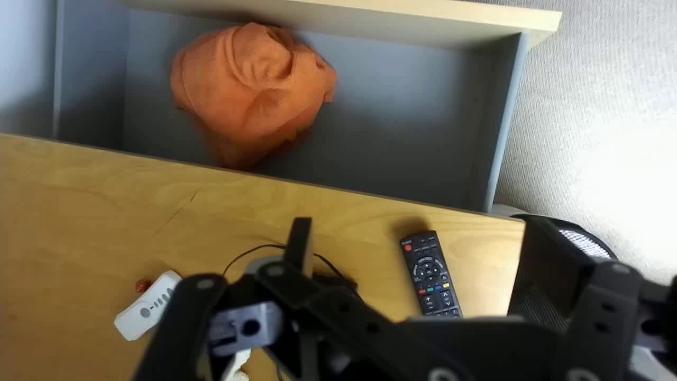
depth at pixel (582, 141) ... 1134 millimeters
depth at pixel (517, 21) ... 519 millimeters
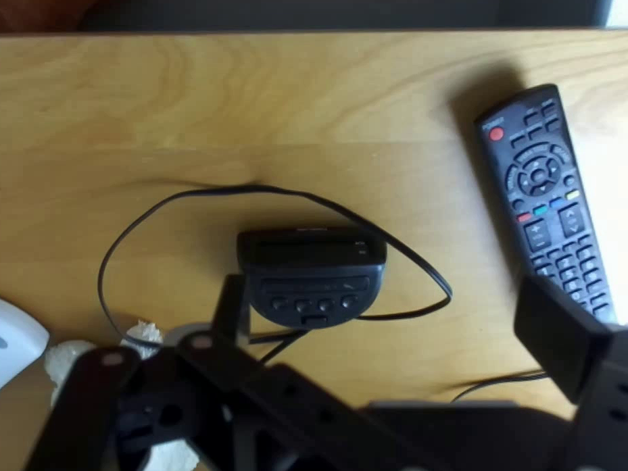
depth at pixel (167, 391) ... 109 millimeters
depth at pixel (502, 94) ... 313 millimeters
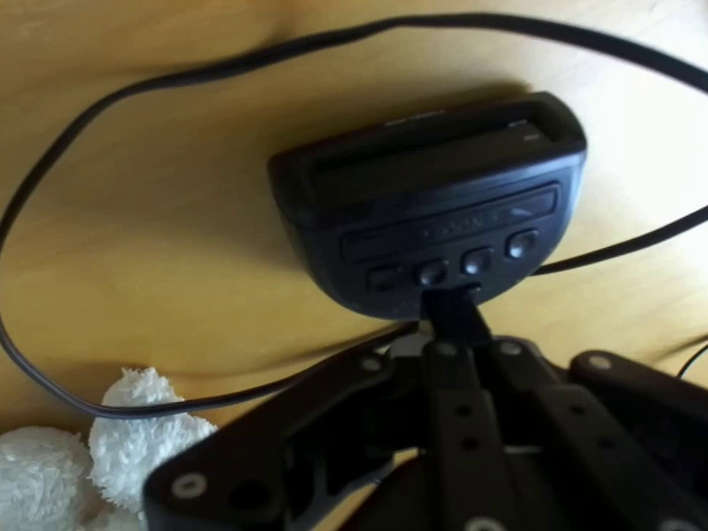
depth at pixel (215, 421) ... 230 millimeters
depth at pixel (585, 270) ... 237 millimeters
